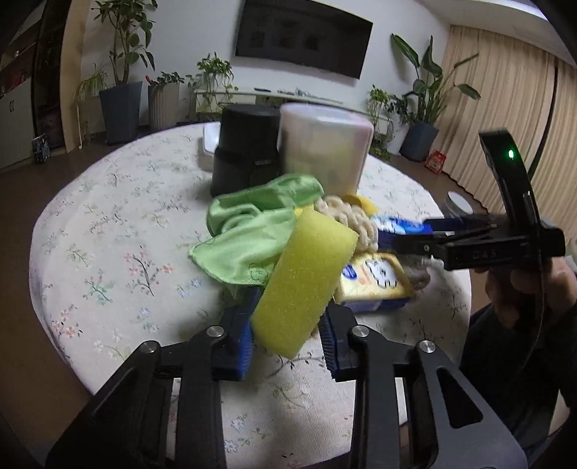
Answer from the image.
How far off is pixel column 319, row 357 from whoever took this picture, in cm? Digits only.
14.2
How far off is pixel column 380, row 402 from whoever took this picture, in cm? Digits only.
4.4
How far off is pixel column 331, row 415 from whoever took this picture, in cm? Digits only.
10.6
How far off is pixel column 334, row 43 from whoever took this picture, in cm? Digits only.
159.0
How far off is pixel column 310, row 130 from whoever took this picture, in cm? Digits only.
21.0
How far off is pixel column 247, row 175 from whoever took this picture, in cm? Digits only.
23.1
